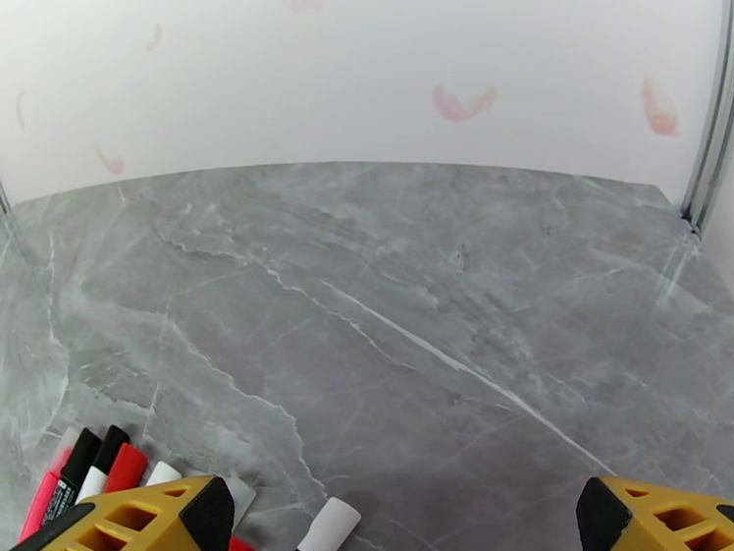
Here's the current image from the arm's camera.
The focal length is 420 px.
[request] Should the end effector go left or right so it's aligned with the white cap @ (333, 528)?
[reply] left
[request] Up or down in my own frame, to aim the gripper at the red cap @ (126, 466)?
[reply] down
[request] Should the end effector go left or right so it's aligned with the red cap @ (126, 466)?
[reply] left
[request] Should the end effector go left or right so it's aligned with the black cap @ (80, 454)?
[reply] left
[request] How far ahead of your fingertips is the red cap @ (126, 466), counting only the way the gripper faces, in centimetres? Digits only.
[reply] 5.4
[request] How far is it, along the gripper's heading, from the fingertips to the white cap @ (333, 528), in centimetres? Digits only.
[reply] 3.9
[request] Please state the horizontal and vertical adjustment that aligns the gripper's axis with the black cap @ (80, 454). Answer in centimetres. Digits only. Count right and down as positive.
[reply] -19.5, 7.5
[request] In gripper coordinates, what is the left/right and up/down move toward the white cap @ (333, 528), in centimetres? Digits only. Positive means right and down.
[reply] -3.3, 7.7
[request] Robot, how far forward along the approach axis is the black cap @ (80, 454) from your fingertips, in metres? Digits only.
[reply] 0.054
